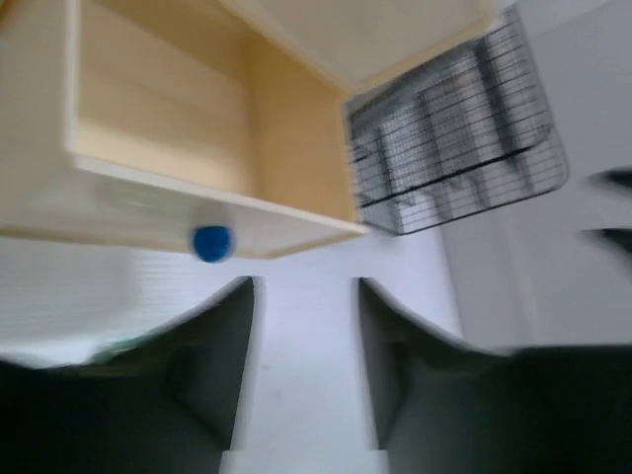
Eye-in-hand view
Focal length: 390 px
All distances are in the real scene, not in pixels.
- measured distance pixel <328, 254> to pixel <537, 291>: 0.47 m
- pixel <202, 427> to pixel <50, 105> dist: 0.10 m
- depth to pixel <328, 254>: 0.47 m
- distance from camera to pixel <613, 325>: 0.64 m
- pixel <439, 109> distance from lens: 0.85 m
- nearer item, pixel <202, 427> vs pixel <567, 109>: pixel <202, 427>
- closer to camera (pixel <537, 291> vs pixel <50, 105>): pixel <50, 105>
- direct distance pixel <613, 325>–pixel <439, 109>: 0.53 m
